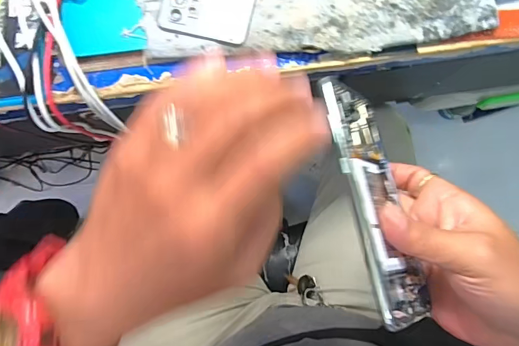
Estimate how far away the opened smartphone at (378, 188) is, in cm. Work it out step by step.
Edges: (337, 79), (404, 329)
Real span parallel to the image plane: about 17.2 cm
Apparent span = sqrt((404 - 337)^2 + (329 - 79)^2) = 259 px
Focal length: about 400 px
Depth = focal length * real span / apparent span = 400 * 17.2 / 259 = 26.6 cm
